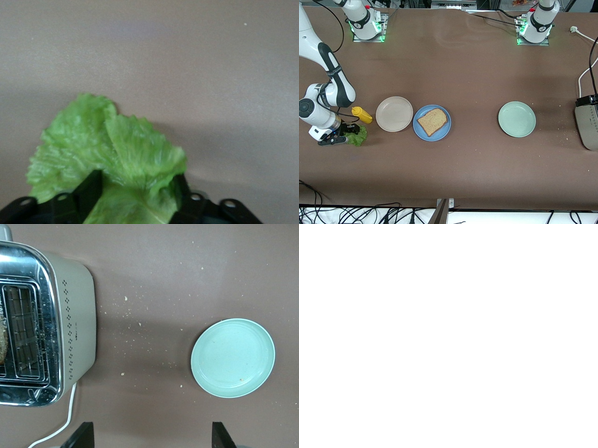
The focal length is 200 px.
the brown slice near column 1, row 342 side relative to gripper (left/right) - Left
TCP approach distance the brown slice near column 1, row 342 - 13.7 centimetres
